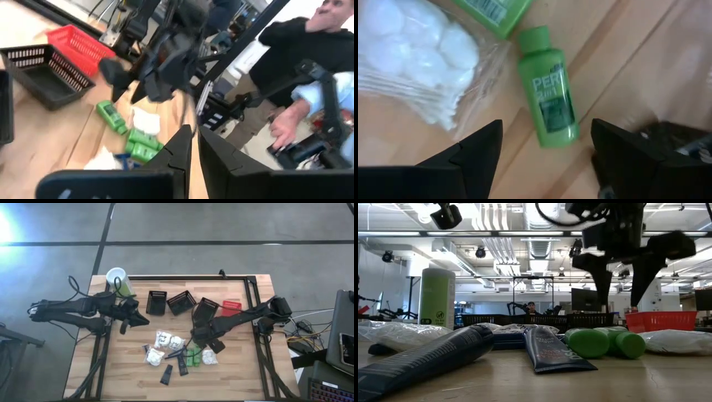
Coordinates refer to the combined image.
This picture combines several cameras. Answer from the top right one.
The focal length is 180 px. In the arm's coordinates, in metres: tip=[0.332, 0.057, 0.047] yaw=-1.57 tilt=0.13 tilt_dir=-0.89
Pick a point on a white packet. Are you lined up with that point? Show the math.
White packet: pixel (418, 60)
Going straight down, the gripper lands at: (544, 113)
Offset right in the image ≈ -0.088 m
Offset up in the image ≈ 0.039 m
Image right, in the arm's axes = (cos(yaw), sin(yaw)) = (cos(-1.57), sin(-1.57)) = (0.001, -1.000)
Image up, in the arm's axes = (-sin(yaw), cos(yaw)) = (1.000, 0.001)
Move = offset right × image right + offset up × image up = -0.088 × (0.001, -1.000) + 0.039 × (1.000, 0.001) = (0.039, 0.088) m
Goal = tip + move = (0.332, 0.057) + (0.039, 0.088) = (0.371, 0.145) m
Distance to move = √(0.039² + 0.088²) = 0.096 m
Lined up (within 0.02 m)? 0.096 ≥ 0.02, so no
